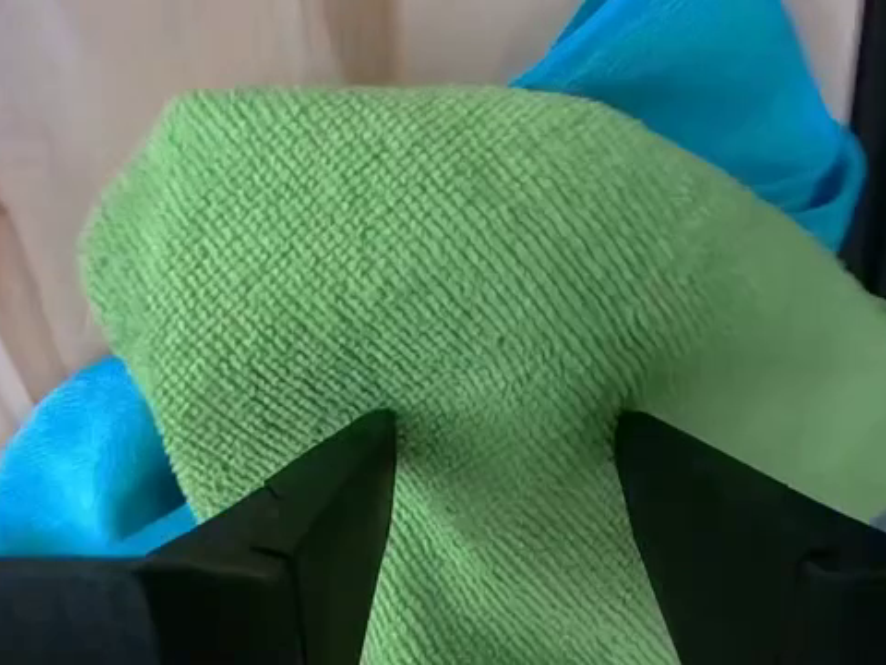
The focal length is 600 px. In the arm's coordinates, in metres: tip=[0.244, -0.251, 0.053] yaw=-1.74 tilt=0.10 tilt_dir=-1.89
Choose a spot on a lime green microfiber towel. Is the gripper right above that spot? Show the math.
Lime green microfiber towel: pixel (475, 298)
Where the gripper would land: (515, 441)
Error right in the picture ≈ -0.008 m
Error up in the picture ≈ 0.027 m
Picture right, in the arm's axes = (cos(yaw), sin(yaw)) = (cos(-1.74), sin(-1.74)) = (-0.168, -0.986)
Picture up, in the arm's axes = (-sin(yaw), cos(yaw)) = (0.986, -0.168)
Move = error right × picture right + error up × picture up = -0.008 × (-0.168, -0.986) + 0.027 × (0.986, -0.168) = (0.028, 0.003) m
Target = tip + move = (0.244, -0.251) + (0.028, 0.003) = (0.272, -0.248) m
Length of the move = √(0.028² + 0.003²) = 0.028 m
Lined up (within 0.02 m)? 0.028 ≥ 0.02, so no
